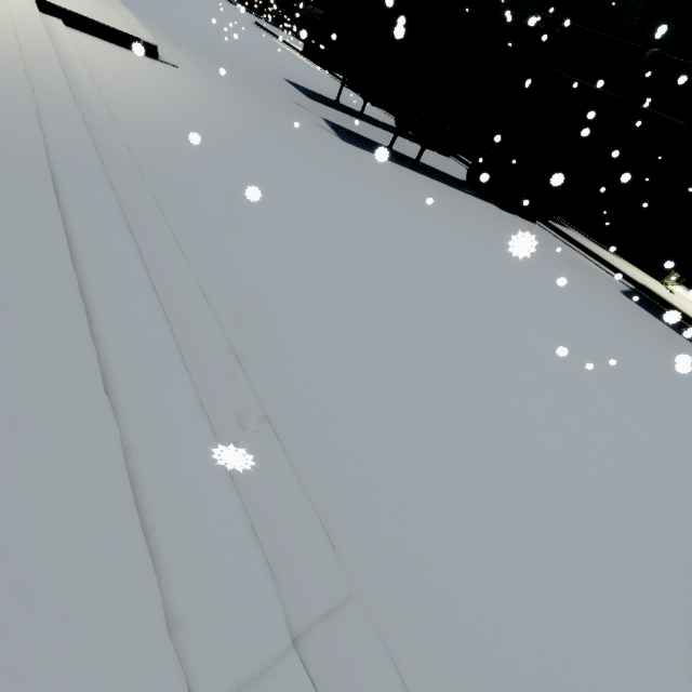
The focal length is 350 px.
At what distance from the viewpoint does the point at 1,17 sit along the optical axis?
4492mm

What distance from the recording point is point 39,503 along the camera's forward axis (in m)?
1.20

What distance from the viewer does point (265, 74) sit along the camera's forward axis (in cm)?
1255

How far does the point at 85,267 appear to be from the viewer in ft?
6.52

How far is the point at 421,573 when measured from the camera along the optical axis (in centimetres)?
184

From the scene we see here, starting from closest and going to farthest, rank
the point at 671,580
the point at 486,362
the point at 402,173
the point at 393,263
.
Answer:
the point at 671,580
the point at 486,362
the point at 393,263
the point at 402,173

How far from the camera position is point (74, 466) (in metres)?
1.31

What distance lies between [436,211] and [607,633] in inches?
307

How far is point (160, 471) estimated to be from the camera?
4.58ft

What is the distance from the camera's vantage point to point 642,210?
15.4 meters

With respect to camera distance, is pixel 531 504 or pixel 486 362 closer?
pixel 531 504

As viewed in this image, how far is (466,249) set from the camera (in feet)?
22.6

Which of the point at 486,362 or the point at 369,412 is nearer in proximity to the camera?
the point at 369,412

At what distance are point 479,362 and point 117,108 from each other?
5.71 m

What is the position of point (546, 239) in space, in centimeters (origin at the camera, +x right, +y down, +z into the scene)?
(704, -374, 1215)

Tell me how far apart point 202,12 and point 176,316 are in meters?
26.0

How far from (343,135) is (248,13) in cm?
4870

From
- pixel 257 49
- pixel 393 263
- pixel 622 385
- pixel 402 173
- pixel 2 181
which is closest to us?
pixel 2 181

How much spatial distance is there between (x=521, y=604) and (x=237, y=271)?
3.11 m

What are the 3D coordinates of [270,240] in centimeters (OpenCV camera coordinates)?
(-82, -114, 376)

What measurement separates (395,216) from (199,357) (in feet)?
17.3

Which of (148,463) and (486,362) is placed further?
(486,362)

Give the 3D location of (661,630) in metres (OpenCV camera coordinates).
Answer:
(2.02, 1.83, 2.22)
